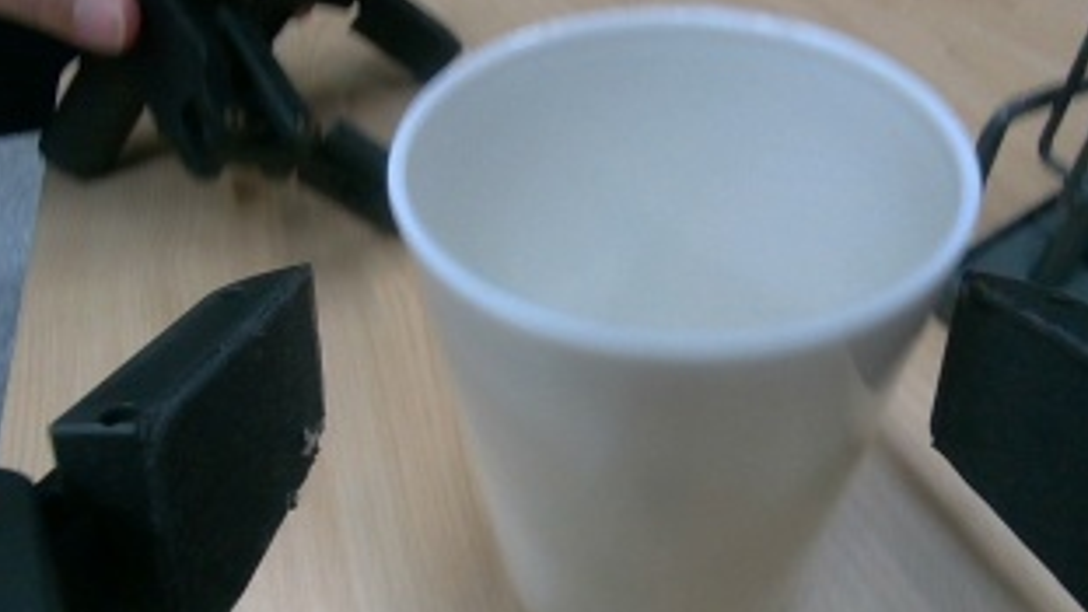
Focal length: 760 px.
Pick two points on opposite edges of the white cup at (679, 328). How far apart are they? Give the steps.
Actual size ≈ 6.5 cm
Endpoints: (390, 188), (871, 422)
Size in pixels = √((871 − 390)² + (422 − 188)²) = 535 px
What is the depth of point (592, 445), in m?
0.09
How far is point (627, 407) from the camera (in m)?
0.08
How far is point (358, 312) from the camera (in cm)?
22.0
